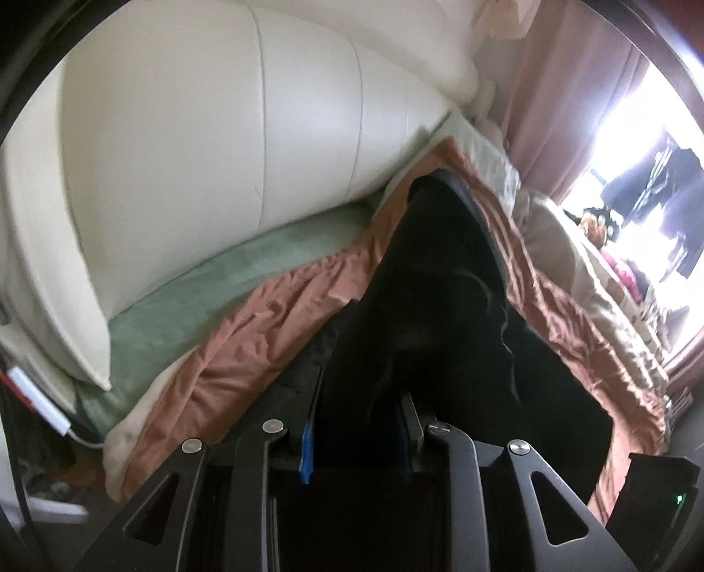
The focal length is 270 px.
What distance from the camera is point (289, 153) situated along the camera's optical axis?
1.046 feet

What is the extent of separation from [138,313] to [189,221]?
0.472 feet

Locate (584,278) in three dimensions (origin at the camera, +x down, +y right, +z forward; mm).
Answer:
(-114, 949, 815)

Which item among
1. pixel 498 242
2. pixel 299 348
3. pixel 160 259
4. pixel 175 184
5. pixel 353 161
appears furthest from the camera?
pixel 498 242

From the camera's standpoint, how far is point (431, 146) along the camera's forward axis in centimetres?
65.5

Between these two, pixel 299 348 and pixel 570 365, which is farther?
pixel 570 365

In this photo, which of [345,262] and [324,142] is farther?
[345,262]

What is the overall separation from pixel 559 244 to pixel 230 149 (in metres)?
1.07

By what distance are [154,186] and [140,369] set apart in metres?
0.21

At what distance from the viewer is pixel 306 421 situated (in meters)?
0.08

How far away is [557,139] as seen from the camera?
0.89 m

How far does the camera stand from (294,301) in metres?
0.39

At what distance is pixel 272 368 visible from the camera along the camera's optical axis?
1.024 feet

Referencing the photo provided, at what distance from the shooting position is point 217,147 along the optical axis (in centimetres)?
22.9

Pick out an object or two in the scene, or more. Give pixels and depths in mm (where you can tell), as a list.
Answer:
- green sheet (198,286): 344 mm
- large black garment (440,286)
- cream padded headboard (220,132): 220 mm
- bright window (625,145)
- rust-brown bed cover (273,335): 339 mm

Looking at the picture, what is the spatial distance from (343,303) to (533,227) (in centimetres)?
84.7

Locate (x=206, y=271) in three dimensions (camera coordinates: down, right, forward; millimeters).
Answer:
(-52, -221, 364)

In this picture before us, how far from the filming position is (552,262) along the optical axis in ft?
2.65
